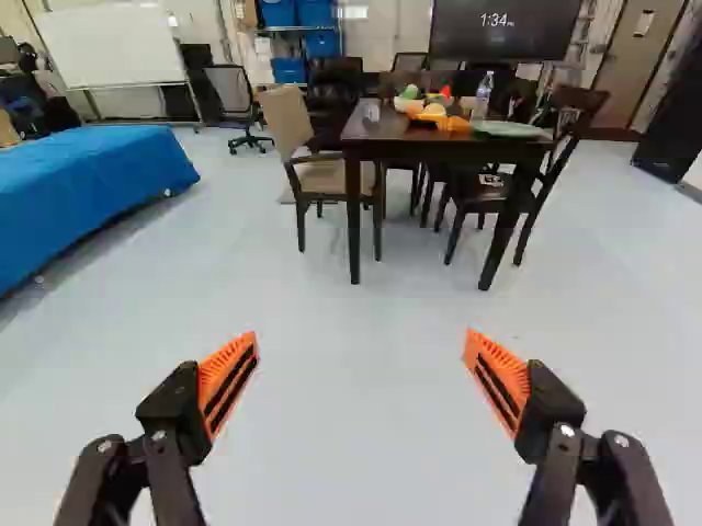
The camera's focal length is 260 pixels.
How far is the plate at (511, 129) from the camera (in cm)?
90.6
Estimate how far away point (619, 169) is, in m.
2.927
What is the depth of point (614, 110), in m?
4.259
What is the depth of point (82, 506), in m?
0.079
